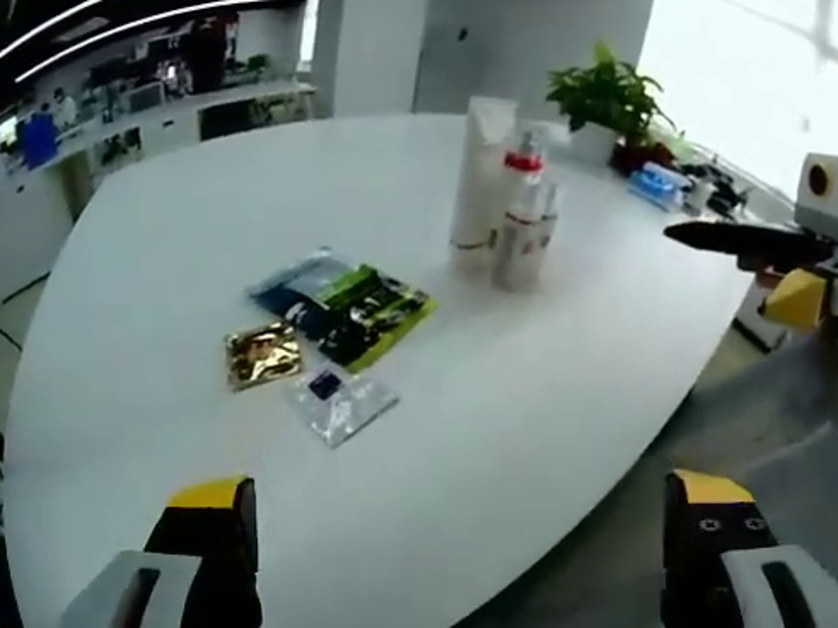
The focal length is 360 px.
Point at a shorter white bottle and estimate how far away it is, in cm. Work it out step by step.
Location: (519, 255)
Edges: (498, 229), (540, 236)
Span in pixels = sqrt((540 - 498)^2 + (236 - 229)^2) = 43 px
Real span: about 4.2 cm
Distance = focal length * real span / span in pixels = 360 * 4.2 / 43 = 35.2 cm
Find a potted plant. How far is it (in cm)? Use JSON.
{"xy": [606, 101], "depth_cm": 78.2}
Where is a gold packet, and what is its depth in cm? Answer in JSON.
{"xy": [265, 354], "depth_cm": 26.6}
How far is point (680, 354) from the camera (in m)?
0.345
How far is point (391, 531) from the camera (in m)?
0.186
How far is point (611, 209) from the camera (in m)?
0.658
